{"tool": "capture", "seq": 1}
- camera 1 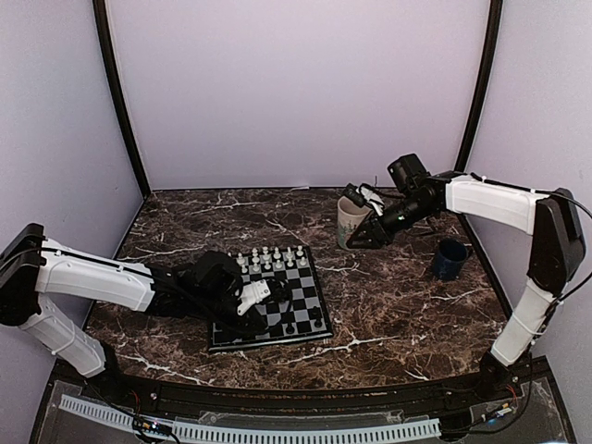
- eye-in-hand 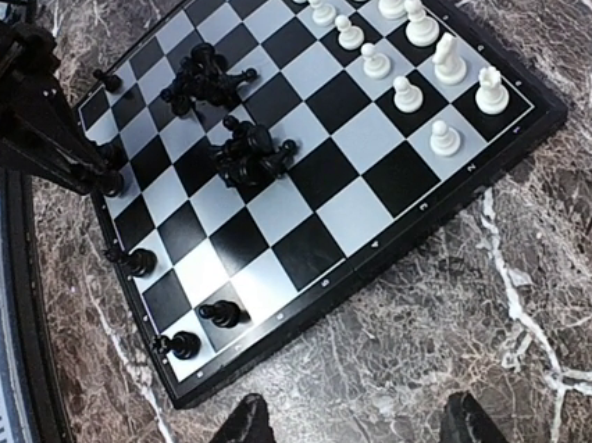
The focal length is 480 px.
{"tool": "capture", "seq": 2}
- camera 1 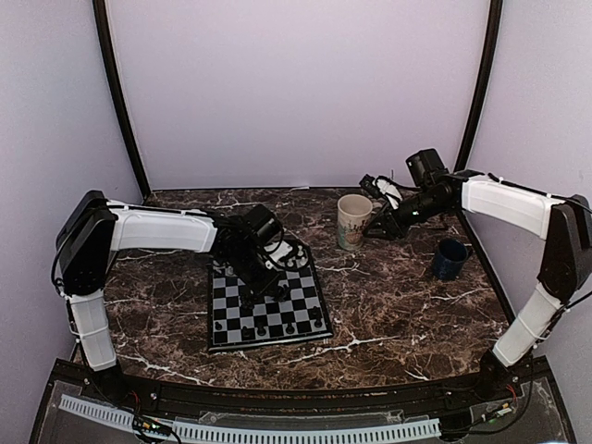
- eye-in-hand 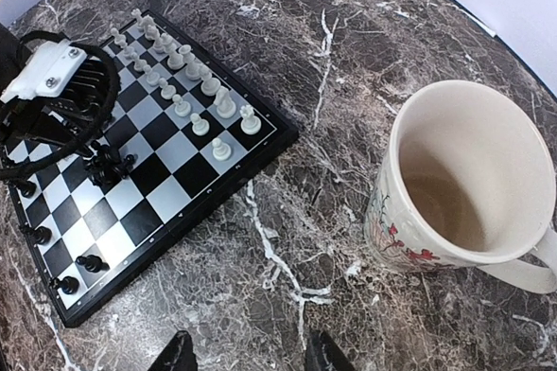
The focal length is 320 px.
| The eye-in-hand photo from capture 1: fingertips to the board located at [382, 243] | 151 millimeters |
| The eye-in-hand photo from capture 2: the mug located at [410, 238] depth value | 138 millimeters |
